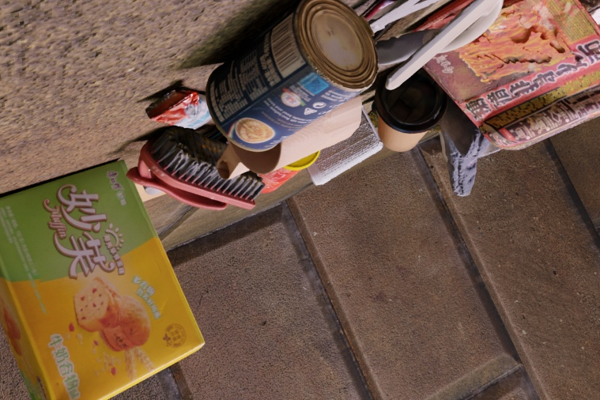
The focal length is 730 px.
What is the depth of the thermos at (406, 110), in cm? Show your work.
Edges: (391, 69), (391, 150)
Real size across the view ≈ 10.8 cm
Apparent size = 150 − 69 = 81 px
Distance = focal length × real size ÷ apparent size = 730 × 10.8 ÷ 81 = 97.3 cm
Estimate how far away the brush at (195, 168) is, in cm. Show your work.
Edges: (142, 147), (259, 195)
Real size across the view ≈ 12.9 cm
Apparent size = √((259 − 142)² + (195 − 147)²) = 126 px
Distance = focal length × real size ÷ apparent size = 730 × 12.9 ÷ 126 = 74.7 cm
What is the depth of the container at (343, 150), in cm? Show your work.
Edges: (372, 124), (315, 185)
Real size across the view ≈ 12.4 cm
Apparent size = √((372 − 315)² + (185 − 124)²) = 83 px
Distance = focal length × real size ÷ apparent size = 730 × 12.4 ÷ 83 = 109.1 cm
